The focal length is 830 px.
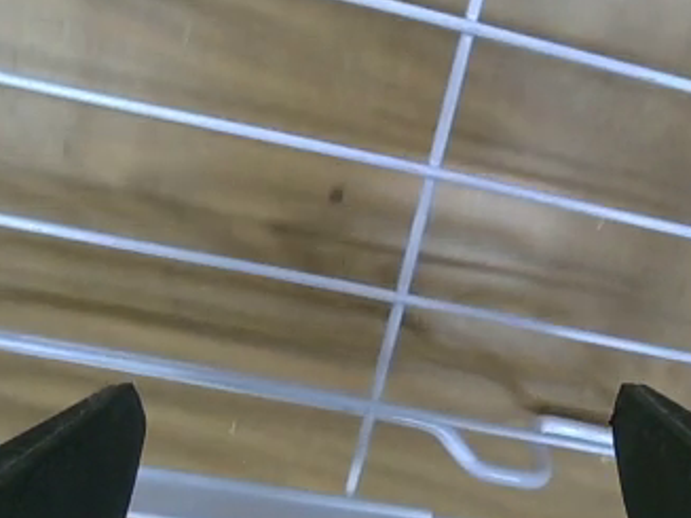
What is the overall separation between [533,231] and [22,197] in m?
0.13

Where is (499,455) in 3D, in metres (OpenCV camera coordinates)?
(0.045, 0.058, 0.239)

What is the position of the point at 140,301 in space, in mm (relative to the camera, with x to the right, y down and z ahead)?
(-52, 11, 218)

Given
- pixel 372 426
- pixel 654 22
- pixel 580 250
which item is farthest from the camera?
pixel 372 426

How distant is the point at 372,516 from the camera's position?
24.7 centimetres

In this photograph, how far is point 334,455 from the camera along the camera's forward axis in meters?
0.24

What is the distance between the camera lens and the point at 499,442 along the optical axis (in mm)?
238

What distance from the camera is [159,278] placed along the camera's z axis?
0.705 feet

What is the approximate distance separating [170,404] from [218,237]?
52 millimetres

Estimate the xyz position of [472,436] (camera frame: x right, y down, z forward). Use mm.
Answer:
(37, 51, 236)

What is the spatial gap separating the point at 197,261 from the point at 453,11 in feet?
0.28

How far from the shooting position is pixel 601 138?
199 millimetres

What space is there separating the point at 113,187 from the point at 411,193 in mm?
72

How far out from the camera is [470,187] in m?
0.20

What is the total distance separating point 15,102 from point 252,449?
0.11 m

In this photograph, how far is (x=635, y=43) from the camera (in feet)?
0.62

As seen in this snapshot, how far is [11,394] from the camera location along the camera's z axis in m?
0.23

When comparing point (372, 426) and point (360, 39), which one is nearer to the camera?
point (360, 39)

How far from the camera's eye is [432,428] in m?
0.23

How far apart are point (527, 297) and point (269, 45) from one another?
91mm

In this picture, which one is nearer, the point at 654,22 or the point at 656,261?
the point at 654,22

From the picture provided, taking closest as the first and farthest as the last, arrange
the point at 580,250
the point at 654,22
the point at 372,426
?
the point at 654,22
the point at 580,250
the point at 372,426

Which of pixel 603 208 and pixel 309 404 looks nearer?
pixel 603 208
